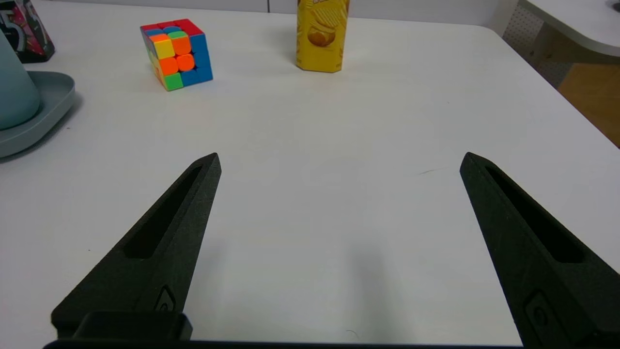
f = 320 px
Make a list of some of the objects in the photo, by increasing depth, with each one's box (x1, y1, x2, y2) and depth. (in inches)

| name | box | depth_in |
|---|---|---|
| rubik's cube | [140, 19, 213, 91] | 13.4 |
| yellow container | [296, 0, 349, 73] | 14.3 |
| black and red box | [0, 0, 55, 63] | 14.5 |

